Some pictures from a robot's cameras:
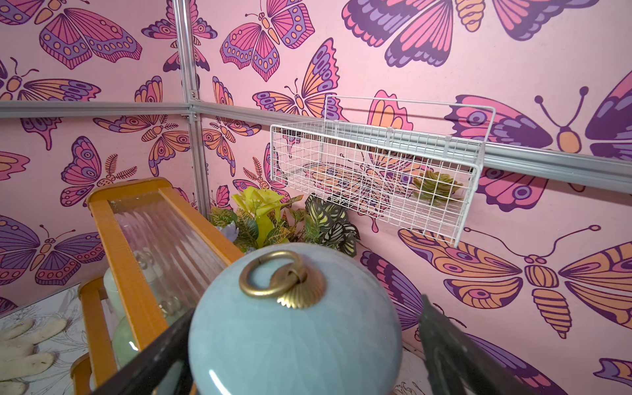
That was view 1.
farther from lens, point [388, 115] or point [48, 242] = Point [48, 242].
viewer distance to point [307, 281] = 8.6 centimetres.
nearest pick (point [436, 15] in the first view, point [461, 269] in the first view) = Point [436, 15] in the first view.
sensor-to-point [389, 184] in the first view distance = 43.9 centimetres.
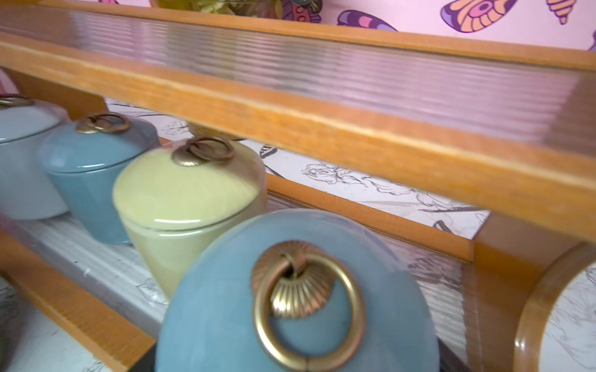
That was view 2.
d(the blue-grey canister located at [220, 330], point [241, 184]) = 7.6 centimetres.
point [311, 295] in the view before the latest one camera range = 8.2 centimetres.
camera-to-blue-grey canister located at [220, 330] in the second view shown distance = 6.1 centimetres.
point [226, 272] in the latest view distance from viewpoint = 6.9 centimetres.
